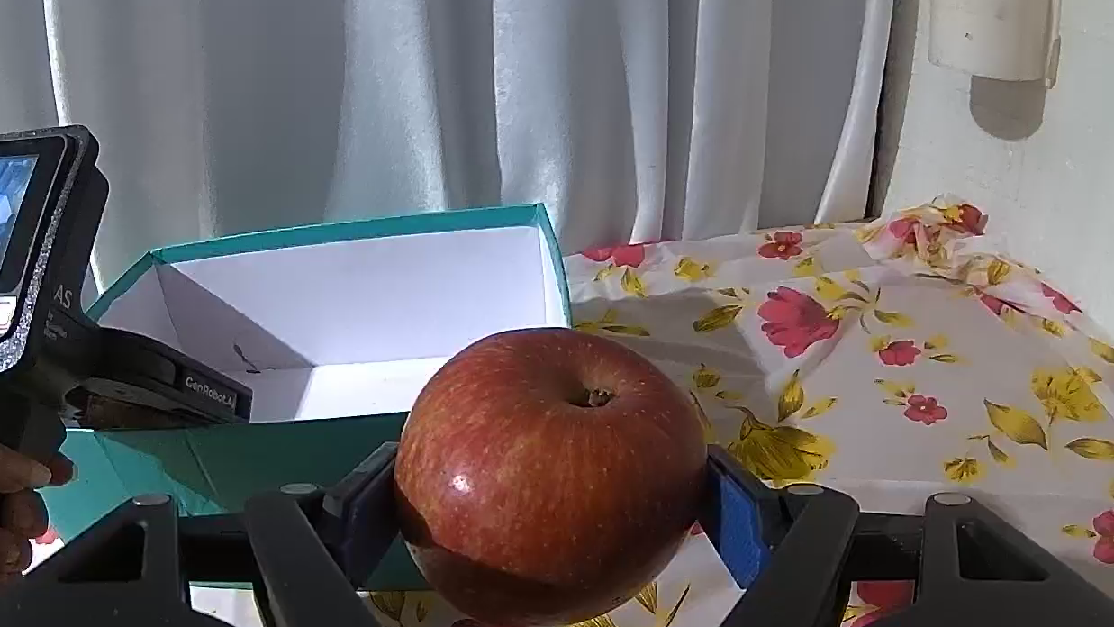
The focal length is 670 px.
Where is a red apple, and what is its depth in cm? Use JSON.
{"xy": [550, 465], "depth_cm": 10.4}
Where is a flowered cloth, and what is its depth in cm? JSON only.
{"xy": [946, 375], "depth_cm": 40.6}
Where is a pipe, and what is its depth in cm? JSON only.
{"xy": [991, 32], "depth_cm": 36.8}
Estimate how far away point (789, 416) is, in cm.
39.0
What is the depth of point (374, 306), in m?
0.446
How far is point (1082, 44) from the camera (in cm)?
35.2
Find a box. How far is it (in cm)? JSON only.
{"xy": [361, 267], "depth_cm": 43.2}
